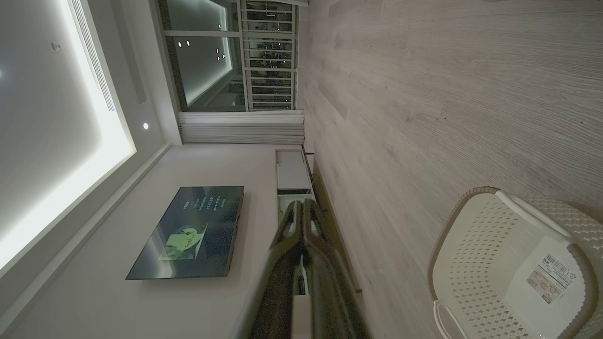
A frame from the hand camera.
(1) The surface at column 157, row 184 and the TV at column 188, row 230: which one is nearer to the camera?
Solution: the TV at column 188, row 230
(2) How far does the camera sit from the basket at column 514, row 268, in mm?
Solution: around 464 millimeters
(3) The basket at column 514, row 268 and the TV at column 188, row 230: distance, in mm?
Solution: around 2142 millimeters
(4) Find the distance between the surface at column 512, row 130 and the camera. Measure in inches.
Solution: around 18.9 inches
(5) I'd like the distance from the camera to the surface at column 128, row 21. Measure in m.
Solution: around 3.403 meters
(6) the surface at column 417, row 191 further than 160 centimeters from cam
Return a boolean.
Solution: false
